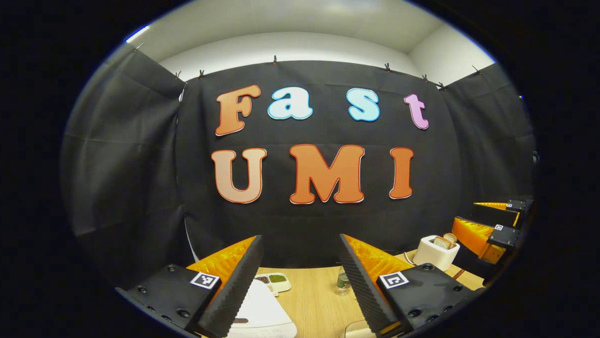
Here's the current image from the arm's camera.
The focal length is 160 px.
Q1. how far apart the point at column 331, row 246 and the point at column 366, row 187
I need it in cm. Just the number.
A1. 39.4

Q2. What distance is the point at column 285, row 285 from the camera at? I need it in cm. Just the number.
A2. 48.8

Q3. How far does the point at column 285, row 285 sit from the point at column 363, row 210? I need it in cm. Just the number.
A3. 55.0

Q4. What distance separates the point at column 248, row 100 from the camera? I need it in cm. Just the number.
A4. 86.7

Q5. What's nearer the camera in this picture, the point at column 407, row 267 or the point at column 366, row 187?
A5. point at column 407, row 267

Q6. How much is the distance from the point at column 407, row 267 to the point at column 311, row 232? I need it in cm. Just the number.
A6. 73.8

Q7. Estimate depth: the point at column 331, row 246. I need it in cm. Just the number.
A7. 73.2

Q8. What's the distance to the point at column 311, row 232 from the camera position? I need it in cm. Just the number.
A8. 74.8

